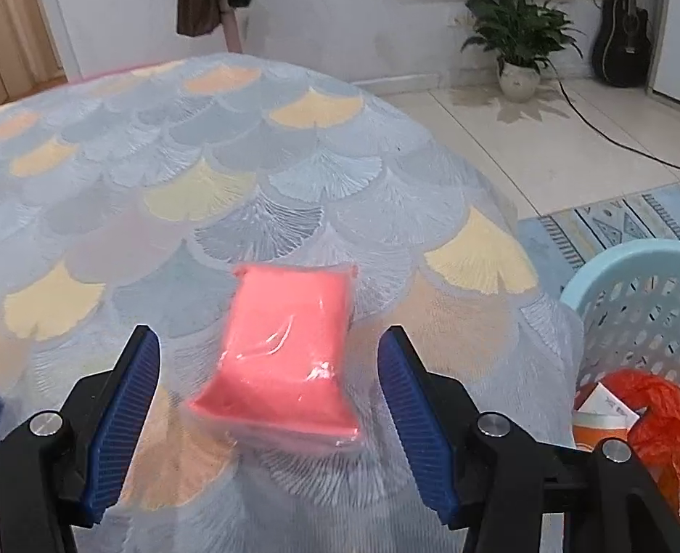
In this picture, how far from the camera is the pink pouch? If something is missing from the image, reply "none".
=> Around 0.129 meters.
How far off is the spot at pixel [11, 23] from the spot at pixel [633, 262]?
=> That's roughly 3.443 meters.
